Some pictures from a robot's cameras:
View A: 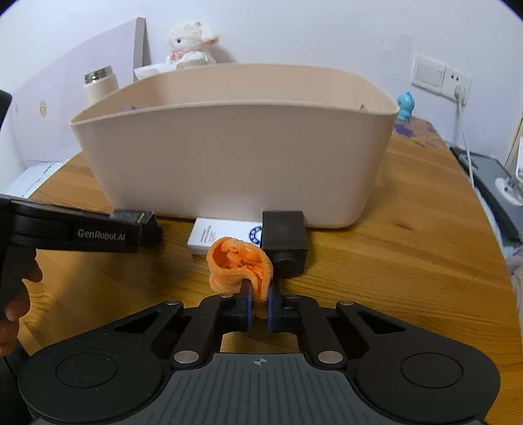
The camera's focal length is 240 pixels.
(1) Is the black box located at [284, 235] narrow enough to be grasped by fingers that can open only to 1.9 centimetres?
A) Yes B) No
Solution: B
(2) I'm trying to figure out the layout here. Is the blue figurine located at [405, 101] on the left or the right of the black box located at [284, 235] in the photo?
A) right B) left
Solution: A
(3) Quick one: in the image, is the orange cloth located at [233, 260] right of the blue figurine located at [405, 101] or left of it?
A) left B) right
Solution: A
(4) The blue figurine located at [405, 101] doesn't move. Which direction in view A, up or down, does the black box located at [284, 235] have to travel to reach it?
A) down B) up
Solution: B
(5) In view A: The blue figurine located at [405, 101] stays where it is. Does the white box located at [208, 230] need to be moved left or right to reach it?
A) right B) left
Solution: A
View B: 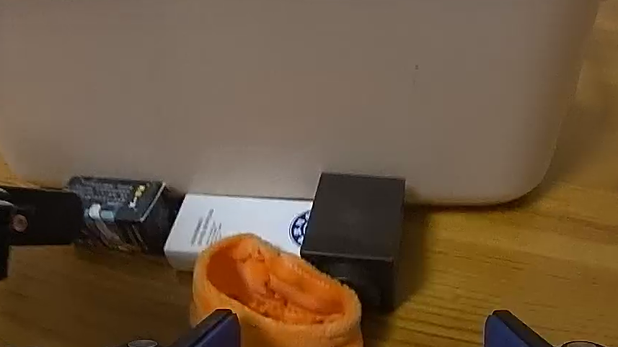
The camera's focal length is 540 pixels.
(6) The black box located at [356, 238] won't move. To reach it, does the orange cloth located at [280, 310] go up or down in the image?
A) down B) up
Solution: B
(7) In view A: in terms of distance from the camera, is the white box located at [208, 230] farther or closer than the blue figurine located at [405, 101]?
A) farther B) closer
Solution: B
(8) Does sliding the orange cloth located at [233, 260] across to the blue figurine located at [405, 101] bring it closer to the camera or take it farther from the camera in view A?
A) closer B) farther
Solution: B
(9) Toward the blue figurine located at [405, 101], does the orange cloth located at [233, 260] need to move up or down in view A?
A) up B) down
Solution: A
